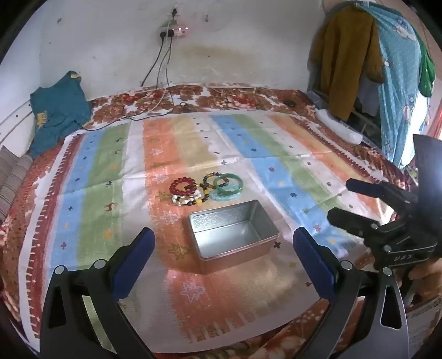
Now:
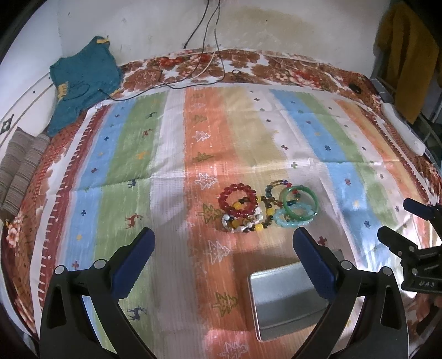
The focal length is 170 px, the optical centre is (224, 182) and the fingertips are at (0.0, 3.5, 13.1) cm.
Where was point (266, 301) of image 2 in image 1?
[206, 243]
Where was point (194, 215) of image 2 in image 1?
[153, 197]
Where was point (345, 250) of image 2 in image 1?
[271, 212]
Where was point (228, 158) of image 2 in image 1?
[175, 163]
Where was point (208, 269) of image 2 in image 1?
[164, 228]
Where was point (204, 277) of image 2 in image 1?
[161, 232]
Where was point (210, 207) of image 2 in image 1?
[164, 193]
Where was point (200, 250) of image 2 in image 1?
[158, 216]
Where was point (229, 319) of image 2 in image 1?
[183, 263]
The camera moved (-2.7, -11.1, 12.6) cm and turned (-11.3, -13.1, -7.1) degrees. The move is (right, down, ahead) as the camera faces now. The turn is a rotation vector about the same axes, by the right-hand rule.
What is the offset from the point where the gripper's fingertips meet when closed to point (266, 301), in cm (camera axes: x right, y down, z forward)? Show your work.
In image 1: (206, 243)
Lens distortion: too large to triangulate
Depth ≈ 19.8 cm
Right of the camera ≈ 6.3 cm
Down from the camera ≈ 17.4 cm
Offset = (right, down, depth) - fingertips = (6.3, 17.4, 19.8) - (0.0, 3.5, 13.1) = (6.3, 13.9, 6.7) cm
If I closed now, would that point be between the fingertips? no
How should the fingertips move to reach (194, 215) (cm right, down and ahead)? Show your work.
In image 1: (153, 197)
Lens distortion: small
With the camera's turn undone = (153, 197) rotated by (11.3, 13.1, 7.1) degrees = (196, 157)
Parallax in y = 157 - 215 = -58 px
Pixels from centre = 157 - 182 = -25 px
Depth = (focal length · move down - pixels from centre · move ahead) / parallax = (170 · (-11.1) - (-25) · 12.6) / (-58) = (-1887 - (-315)) / (-58) = -1572 / (-58) = 27.1 cm
Right of the camera ≈ -4.9 cm
Down from the camera ≈ 5.4 cm
Offset = (right, down, depth) - fingertips = (-4.9, 5.4, 27.1) - (0.0, 3.5, 13.1) = (-4.9, 1.9, 14.0) cm
If I closed now, would that point be between the fingertips? no
